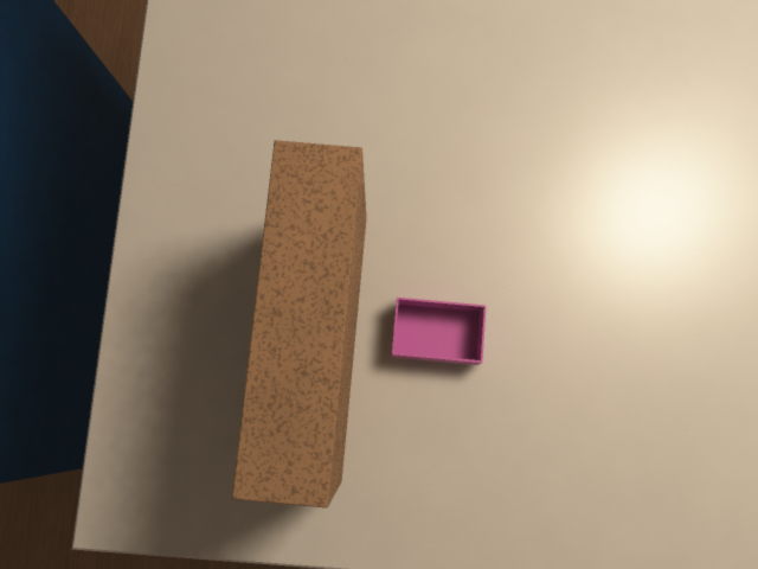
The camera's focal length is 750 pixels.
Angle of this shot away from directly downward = 10 deg
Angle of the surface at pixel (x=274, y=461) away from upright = 90 deg
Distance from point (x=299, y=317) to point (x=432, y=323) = 21.5 cm
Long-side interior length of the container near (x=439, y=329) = 7.5 cm
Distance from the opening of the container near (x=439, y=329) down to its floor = 2.9 cm
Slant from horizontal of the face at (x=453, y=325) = 0 deg
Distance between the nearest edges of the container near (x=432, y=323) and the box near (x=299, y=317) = 3.4 cm
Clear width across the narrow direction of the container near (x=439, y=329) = 4.7 cm
